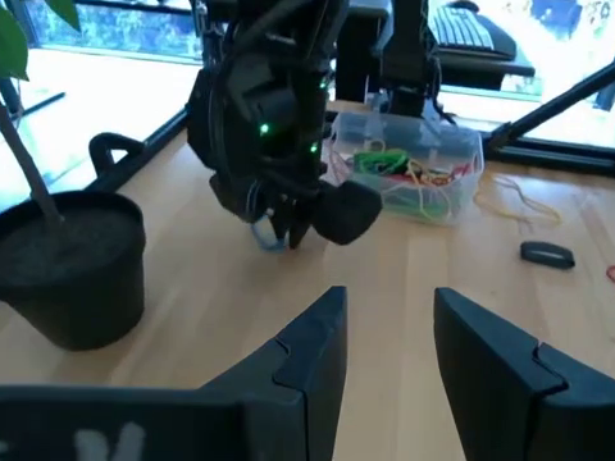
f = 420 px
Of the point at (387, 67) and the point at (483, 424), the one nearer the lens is the point at (483, 424).
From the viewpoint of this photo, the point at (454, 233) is 50cm away.
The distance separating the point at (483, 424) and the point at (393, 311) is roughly 34cm.
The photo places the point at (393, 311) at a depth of 41cm.
